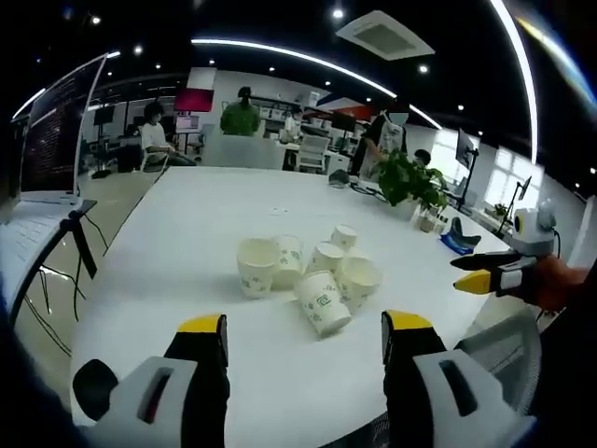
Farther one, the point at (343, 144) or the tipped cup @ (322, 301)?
The point at (343, 144).
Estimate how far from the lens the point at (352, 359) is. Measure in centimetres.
23.5 cm.
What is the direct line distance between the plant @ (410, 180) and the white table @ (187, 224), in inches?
33.5 in.
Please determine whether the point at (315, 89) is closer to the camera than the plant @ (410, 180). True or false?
False.
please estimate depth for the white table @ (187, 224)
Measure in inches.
18.3 in.
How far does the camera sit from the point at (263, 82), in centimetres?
400.6 cm.
